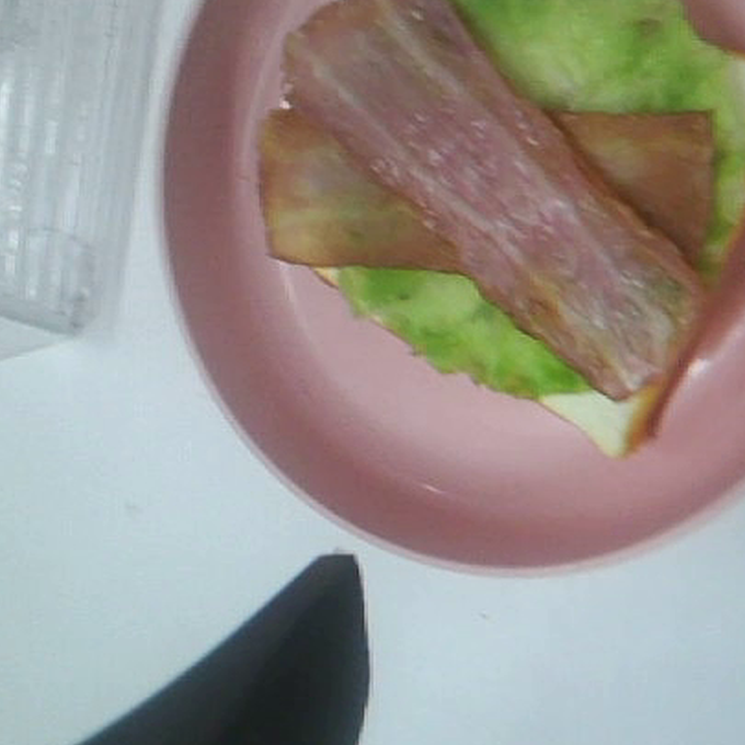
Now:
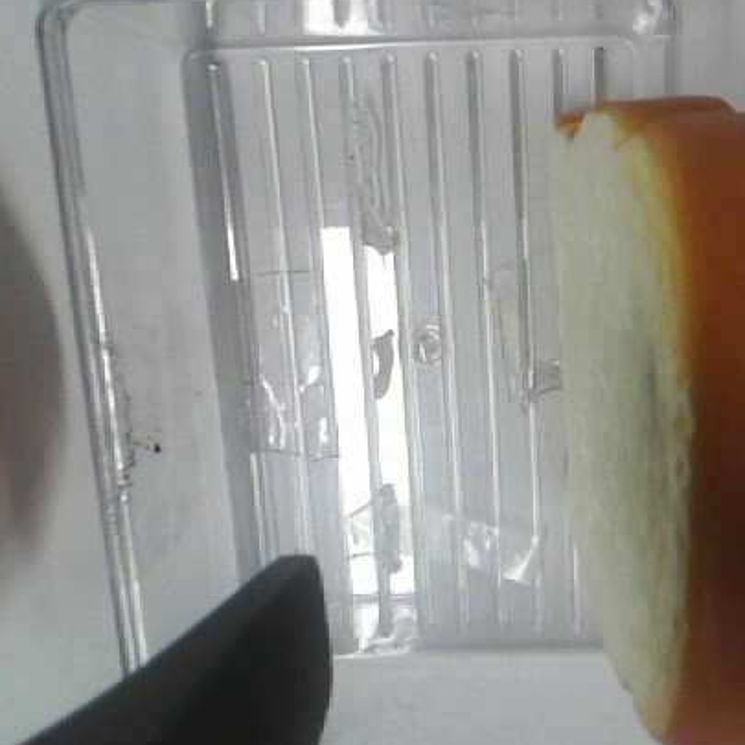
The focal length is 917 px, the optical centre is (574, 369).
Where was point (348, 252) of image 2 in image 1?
out of view
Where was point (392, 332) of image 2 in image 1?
out of view
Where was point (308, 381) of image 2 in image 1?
out of view
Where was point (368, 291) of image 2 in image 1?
out of view
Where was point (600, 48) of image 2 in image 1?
out of view
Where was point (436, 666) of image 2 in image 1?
out of view
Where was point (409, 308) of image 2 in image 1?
out of view
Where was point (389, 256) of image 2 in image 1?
out of view
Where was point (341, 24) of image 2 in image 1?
out of view
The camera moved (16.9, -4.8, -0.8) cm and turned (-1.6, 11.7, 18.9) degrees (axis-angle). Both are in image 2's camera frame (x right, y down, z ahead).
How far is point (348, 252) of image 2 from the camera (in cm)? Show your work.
In image 1: out of view, so can't triangulate
Estimated depth ≈ 25.4 cm
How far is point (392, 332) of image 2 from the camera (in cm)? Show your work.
In image 1: out of view, so can't triangulate
Estimated depth ≈ 25.8 cm
